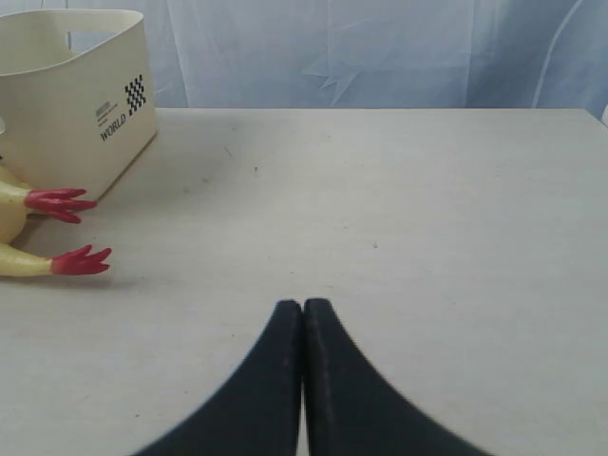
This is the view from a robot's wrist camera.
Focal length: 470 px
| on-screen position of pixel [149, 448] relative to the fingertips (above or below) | below |
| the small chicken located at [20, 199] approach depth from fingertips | 238mm |
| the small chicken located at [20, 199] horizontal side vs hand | left |
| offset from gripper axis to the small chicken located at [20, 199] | left 211mm, down 45mm |
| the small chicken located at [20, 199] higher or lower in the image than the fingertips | higher |
